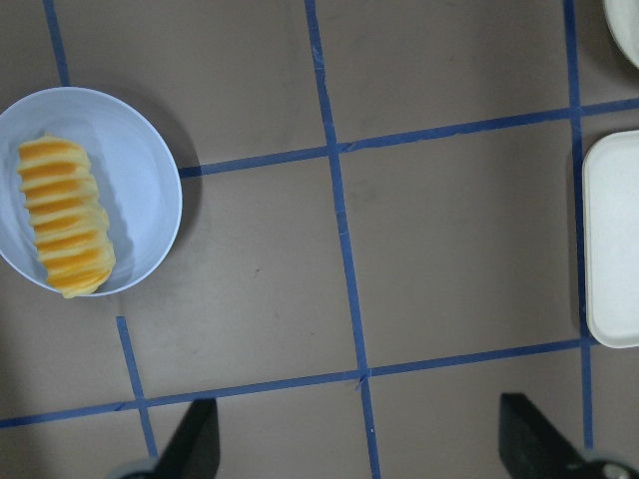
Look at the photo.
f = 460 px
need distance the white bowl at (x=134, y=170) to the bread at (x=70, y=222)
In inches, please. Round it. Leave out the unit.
3
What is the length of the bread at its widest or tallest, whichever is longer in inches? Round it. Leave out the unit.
6
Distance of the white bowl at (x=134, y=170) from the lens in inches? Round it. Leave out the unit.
18
